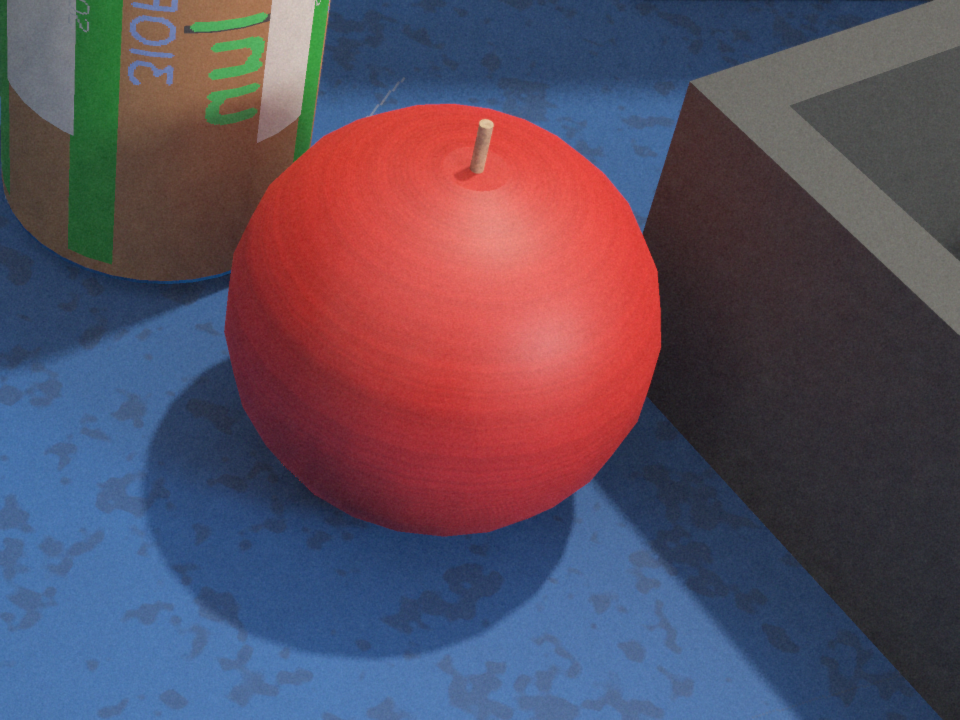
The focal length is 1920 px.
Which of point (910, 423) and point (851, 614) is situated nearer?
point (910, 423)

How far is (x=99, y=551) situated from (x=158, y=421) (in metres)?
0.03

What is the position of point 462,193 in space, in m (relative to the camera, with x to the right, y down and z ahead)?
(-0.003, -0.029, 0.332)

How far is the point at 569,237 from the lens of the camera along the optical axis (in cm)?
33.4

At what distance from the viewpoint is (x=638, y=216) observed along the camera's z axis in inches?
17.79

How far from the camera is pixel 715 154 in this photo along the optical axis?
36.6cm

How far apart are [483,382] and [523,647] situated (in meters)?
0.06

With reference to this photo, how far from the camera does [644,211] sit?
0.45 m

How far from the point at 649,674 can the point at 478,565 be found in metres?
0.04

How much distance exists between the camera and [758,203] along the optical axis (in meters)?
0.36

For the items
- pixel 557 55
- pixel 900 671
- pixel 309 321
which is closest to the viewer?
pixel 309 321

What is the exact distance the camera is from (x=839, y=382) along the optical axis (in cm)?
35.8

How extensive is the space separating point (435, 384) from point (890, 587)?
103 millimetres

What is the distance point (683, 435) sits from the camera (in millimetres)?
405

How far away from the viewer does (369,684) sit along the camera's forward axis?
35.0 cm

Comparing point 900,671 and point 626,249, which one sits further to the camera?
point 900,671

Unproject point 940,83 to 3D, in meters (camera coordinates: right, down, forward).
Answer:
(0.095, -0.057, 0.395)

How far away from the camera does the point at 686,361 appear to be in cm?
39.6

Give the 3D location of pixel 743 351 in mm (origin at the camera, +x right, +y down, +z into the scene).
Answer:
(52, -2, 379)

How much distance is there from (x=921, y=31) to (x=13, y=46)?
18.2 cm

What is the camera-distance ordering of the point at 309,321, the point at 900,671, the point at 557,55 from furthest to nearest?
1. the point at 557,55
2. the point at 900,671
3. the point at 309,321

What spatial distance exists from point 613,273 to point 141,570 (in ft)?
0.34

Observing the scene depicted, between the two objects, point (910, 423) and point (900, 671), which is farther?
point (900, 671)
